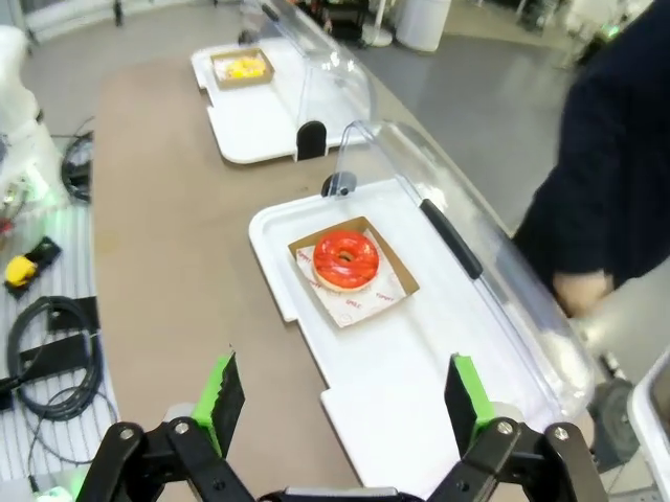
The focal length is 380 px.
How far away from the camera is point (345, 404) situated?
42.1 centimetres

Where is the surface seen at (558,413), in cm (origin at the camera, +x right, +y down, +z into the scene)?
(19.5, 13.4, 27.1)

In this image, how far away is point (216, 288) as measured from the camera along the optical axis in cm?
49.9

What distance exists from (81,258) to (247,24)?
67.1 centimetres

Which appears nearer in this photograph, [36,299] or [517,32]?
[36,299]

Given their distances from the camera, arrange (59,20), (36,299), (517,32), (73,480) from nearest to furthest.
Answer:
(73,480), (36,299), (59,20), (517,32)

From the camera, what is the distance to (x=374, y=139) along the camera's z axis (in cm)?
42.9

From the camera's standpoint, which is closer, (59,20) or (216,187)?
(216,187)

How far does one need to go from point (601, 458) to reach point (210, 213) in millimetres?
1440

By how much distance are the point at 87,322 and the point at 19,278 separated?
0.658 feet

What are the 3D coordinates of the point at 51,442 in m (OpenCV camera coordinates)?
(-0.468, 0.303, 0.445)

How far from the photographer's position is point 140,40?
2508 mm

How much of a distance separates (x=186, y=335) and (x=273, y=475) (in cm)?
20.6

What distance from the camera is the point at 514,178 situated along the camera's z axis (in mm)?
2041

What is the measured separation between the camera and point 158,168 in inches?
24.02

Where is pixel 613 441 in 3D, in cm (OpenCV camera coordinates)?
(94.3, 61.7, 92.2)

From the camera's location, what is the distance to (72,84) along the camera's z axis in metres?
2.086

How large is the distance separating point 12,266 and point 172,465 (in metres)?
0.774

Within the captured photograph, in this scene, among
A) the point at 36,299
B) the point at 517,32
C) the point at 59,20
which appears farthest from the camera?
the point at 517,32

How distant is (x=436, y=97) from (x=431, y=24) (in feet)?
2.664

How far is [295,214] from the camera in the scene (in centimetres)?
55.9

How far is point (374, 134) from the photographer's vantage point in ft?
1.416

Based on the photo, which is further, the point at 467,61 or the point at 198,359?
the point at 467,61
